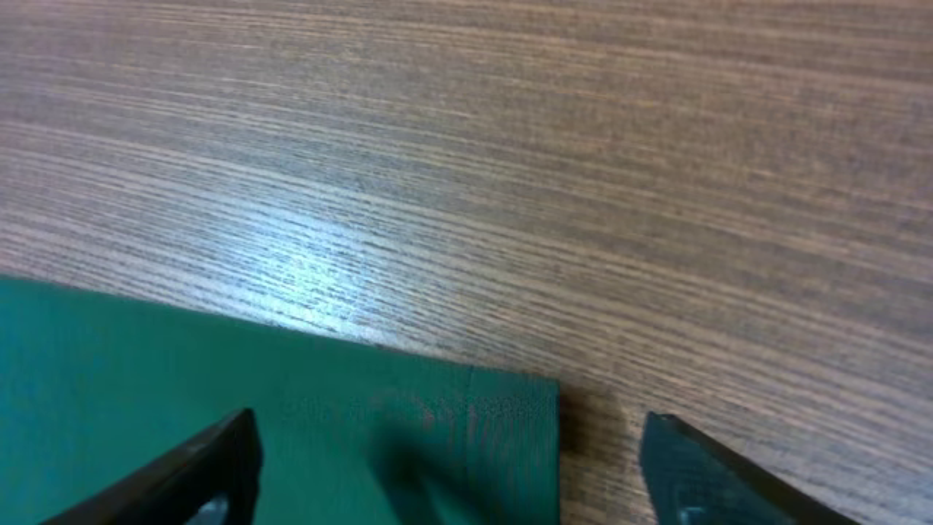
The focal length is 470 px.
Checking: how far is the green fabric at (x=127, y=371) from my camera right now? Report lengths in millimeters.
~165 mm
Looking at the image, how far left or right of the fingertips is the green fabric? Report lengths in millimeters.
118 mm to the left
